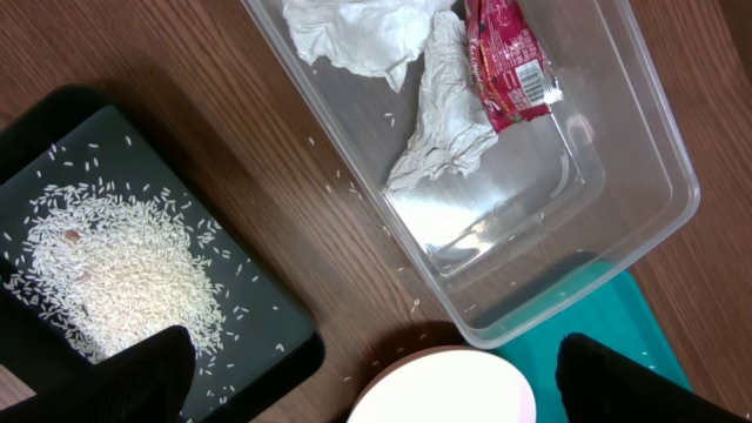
**Question:** If the gripper's fingertips can travel only 20 inches, is the plate located at [441, 395] out of reach?
A) Yes
B) No
**Answer:** B)

**Question:** Which sideways move, left or right, gets the gripper away from the red wrapper located at [505, 65]?
A) left
B) right
**Answer:** A)

**Question:** Looking from the red wrapper located at [505, 65] in the image, is the plate located at [441, 395] up or down?
A) up
B) down
**Answer:** B)

